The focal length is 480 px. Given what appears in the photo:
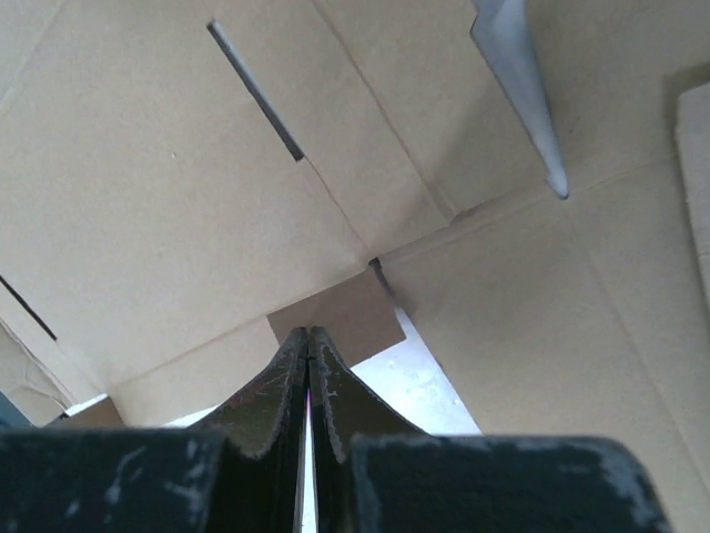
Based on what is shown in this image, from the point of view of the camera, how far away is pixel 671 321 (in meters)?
0.14

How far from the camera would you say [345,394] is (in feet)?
0.30

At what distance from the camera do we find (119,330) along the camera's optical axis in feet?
0.76

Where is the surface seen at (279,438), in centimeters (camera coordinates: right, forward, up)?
(-1.1, 6.9, -2.5)

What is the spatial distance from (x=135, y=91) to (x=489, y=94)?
0.12 meters

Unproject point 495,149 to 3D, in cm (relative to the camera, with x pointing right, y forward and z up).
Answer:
(3.9, 13.6, 3.2)

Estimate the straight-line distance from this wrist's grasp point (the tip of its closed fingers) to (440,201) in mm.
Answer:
58

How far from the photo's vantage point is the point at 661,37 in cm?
11.3

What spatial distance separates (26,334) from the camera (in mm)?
264

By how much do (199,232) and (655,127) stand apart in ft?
0.49

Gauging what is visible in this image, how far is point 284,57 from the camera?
143 millimetres

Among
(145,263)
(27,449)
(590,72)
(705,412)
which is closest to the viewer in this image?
(27,449)

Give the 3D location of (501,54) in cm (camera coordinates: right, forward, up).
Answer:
(3.7, 12.5, 5.4)

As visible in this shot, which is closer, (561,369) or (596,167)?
(596,167)

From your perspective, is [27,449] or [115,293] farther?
[115,293]

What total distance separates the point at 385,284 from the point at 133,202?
10.8 centimetres

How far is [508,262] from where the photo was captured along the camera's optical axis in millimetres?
150

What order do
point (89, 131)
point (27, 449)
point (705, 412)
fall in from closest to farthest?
1. point (27, 449)
2. point (705, 412)
3. point (89, 131)

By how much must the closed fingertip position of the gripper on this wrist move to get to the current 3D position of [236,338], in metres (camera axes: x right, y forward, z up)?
(-0.038, 0.059, -0.010)

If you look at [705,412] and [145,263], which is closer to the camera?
[705,412]

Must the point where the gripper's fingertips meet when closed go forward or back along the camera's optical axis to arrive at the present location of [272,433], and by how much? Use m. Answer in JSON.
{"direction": "back", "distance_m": 0.078}

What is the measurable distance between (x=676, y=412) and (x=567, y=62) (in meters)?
0.11

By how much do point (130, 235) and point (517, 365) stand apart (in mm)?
162

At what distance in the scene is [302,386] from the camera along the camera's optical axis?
0.322 ft

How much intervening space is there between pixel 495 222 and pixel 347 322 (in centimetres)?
5.4

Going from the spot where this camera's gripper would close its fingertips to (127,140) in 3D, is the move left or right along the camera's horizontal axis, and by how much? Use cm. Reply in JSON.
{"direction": "left", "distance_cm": 7.3}

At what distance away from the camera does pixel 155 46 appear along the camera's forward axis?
0.509ft
